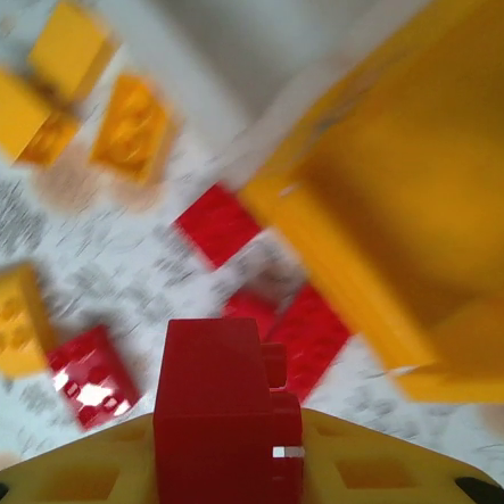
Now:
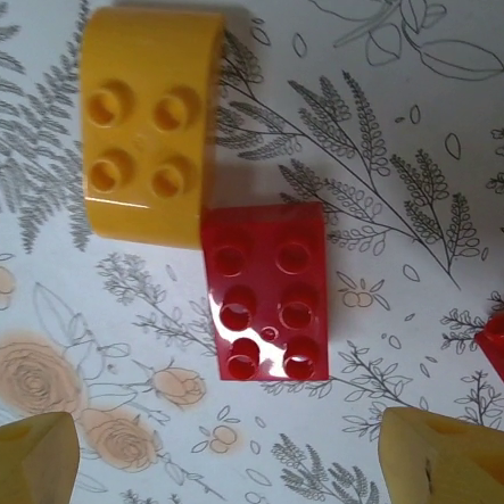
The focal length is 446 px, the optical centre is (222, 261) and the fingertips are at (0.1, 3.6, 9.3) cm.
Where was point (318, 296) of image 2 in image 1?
[103, 367]
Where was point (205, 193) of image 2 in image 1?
[45, 341]
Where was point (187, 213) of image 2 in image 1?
[30, 352]
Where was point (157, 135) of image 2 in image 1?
[8, 322]
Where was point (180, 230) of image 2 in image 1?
[33, 362]
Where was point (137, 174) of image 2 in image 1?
[5, 342]
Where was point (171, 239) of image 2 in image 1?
[35, 368]
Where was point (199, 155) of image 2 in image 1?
[26, 325]
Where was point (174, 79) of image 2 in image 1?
[6, 298]
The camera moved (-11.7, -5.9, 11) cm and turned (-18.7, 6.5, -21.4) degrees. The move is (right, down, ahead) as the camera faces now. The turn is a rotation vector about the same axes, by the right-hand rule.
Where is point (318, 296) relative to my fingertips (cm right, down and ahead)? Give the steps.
Same point in image 1: (103, 367)
Lens distortion: small
Without the rotation = (103, 367) rotated by (18.7, -6.5, 21.4) degrees = (44, 162)
Disparity in x = 44 - 318 = -274 px
Pixels from centre = 44 - 222 = -178 px
Depth = (focal length * move right - pixels from centre * move ahead) / disparity = (446 * (-11.7) - (-178) * 11) / (-274) = (-5218.2 - (-1958)) / (-274) = -3260.2 / (-274) = 11.9 cm
Right of the camera = (x - centre x) * depth / focal length = (318 - 222) * 11.9 / 446 = 2.6 cm
Down from the camera = (y - centre y) * depth / focal length = (296 - 261) * 11.9 / 446 = 0.9 cm
From the fingertips = (right, down, depth) - fingertips = (2.6, 0.9, 11.9) - (0.1, 3.6, 9.3) = (2.5, -2.7, 2.6) cm
Between the fingers? no
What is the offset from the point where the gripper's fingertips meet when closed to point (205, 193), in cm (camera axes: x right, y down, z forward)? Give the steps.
Same point in image 1: (45, 341)
Lens distortion: small
Without the rotation = (45, 341) rotated by (18.7, -6.5, 21.4) degrees = (-11, 112)
Disparity in x = -11 - 205 = -216 px
Pixels from centre = -11 - 222 = -233 px
Depth = (focal length * move right - pixels from centre * move ahead) / disparity = (446 * (-11.7) - (-233) * 11) / (-216) = (-5218.2 - (-2563)) / (-216) = -2655.2 / (-216) = 12.3 cm
Right of the camera = (x - centre x) * depth / focal length = (205 - 222) * 12.3 / 446 = -0.5 cm
Down from the camera = (y - centre y) * depth / focal length = (193 - 261) * 12.3 / 446 = -1.9 cm
From the fingertips = (right, down, depth) - fingertips = (-0.5, -1.9, 12.3) - (0.1, 3.6, 9.3) = (-0.6, -5.5, 3.0) cm
Between the fingers? no
